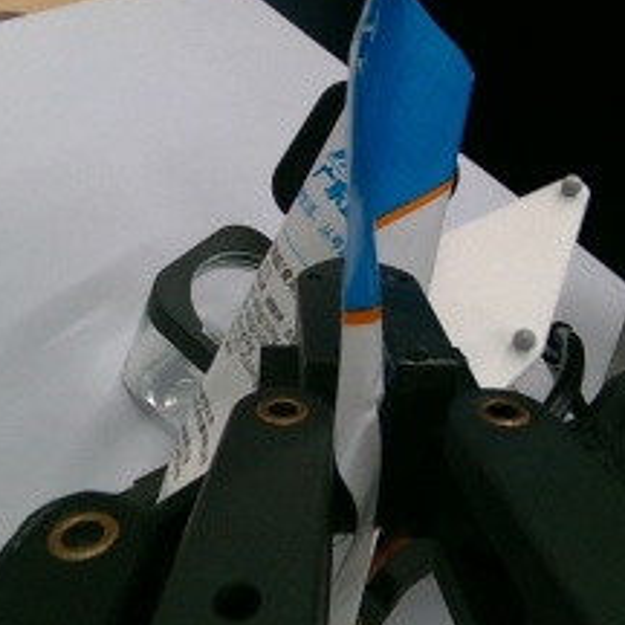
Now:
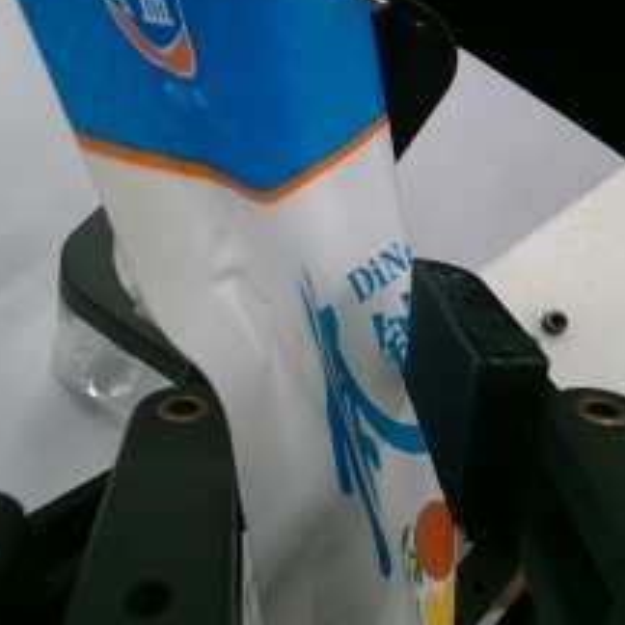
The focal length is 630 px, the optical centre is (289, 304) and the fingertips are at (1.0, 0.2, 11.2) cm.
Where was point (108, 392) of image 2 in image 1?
[163, 402]
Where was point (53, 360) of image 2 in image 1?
[123, 373]
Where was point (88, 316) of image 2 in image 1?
[168, 333]
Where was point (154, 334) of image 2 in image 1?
[214, 348]
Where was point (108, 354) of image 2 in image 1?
[169, 370]
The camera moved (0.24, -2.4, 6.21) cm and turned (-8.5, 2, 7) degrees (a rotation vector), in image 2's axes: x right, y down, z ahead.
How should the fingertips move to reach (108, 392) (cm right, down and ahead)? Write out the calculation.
Match in image 1: (163, 402)
Lens distortion: small
With the camera's turn undone = (163, 402) rotated by (8.5, -2, -7) degrees = (149, 324)
Parallax in y = 324 - 392 = -68 px
Pixels from centre = 324 - 304 = 20 px
Depth = (focal length * move down - pixels from centre * move ahead) / parallax = (630 * (-2.4) - 20 * 6.21) / (-68) = (-1512 - 124.2) / (-68) = -1636.2 / (-68) = 24.1 cm
Right of the camera = (x - centre x) * depth / focal length = (108 - 289) * 24.1 / 630 = -6.9 cm
Down from the camera = (y - centre y) * depth / focal length = (392 - 304) * 24.1 / 630 = 3.4 cm
From the fingertips = (right, down, depth) - fingertips = (-6.9, 3.4, 24.1) - (1.0, 0.2, 11.2) = (-7.9, 3.2, 12.9) cm
Between the fingers? no
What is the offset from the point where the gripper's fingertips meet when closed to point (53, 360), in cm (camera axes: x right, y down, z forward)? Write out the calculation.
Match in image 1: (123, 373)
Lens distortion: small
With the camera's turn undone = (123, 373) rotated by (8.5, -2, -7) degrees = (105, 301)
Parallax in y = 301 - 360 = -59 px
Pixels from centre = 301 - 304 = -3 px
Depth = (focal length * move down - pixels from centre * move ahead) / parallax = (630 * (-2.4) - (-3) * 6.21) / (-59) = (-1512 - (-18.63)) / (-59) = -1493.37 / (-59) = 25.3 cm
Right of the camera = (x - centre x) * depth / focal length = (53 - 289) * 25.3 / 630 = -9.5 cm
Down from the camera = (y - centre y) * depth / focal length = (360 - 304) * 25.3 / 630 = 2.2 cm
From the fingertips = (right, down, depth) - fingertips = (-9.5, 2.2, 25.3) - (1.0, 0.2, 11.2) = (-10.5, 2.0, 14.1) cm
Between the fingers? no
